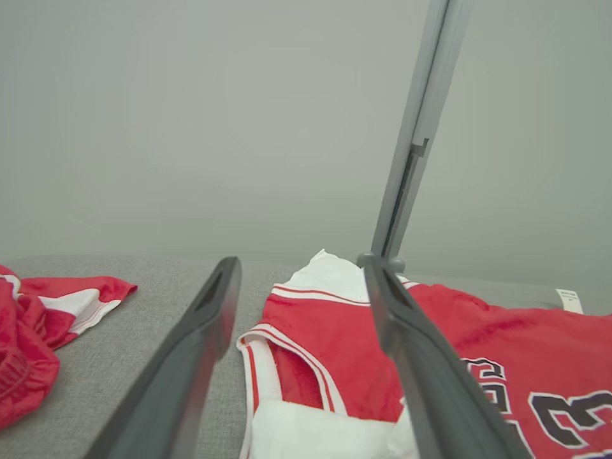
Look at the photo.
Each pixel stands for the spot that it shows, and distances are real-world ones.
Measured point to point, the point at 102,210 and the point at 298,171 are 42 centimeters apart.
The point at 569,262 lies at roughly 73 centimeters from the camera.
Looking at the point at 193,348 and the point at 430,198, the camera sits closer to the point at 193,348.
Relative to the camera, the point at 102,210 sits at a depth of 66 centimeters.
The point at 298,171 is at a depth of 64 centimeters.
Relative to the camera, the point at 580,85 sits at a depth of 57 centimeters.
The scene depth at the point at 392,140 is 62 centimeters.
